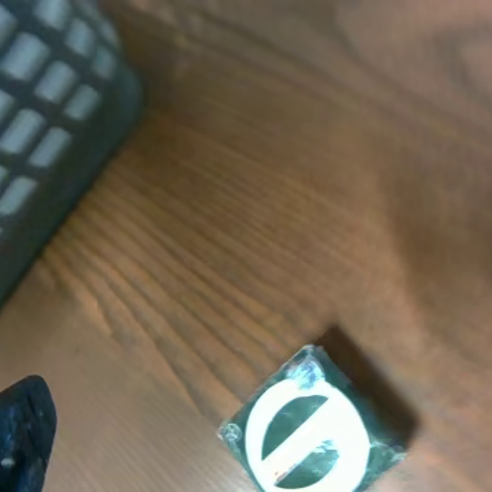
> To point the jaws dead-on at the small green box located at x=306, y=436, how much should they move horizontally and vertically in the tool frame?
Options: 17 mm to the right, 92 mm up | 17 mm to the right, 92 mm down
17 mm to the right, 92 mm down
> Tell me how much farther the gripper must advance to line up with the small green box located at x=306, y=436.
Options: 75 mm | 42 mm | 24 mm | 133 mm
75 mm
